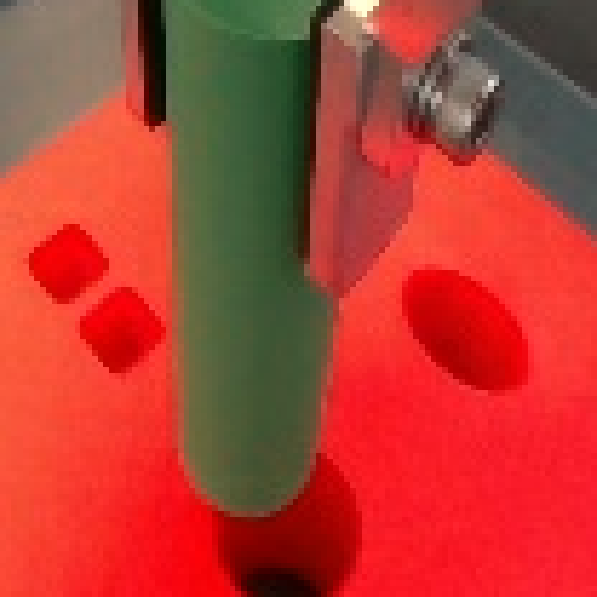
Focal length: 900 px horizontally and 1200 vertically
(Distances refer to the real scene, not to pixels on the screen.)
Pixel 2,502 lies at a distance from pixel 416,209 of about 13 cm.
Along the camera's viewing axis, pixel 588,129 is 37 cm out.
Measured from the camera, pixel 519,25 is 39 cm away.
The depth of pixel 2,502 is 21 cm.
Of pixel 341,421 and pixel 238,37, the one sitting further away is pixel 341,421.
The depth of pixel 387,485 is 22 cm.
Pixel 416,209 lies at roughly 27 cm from the camera.
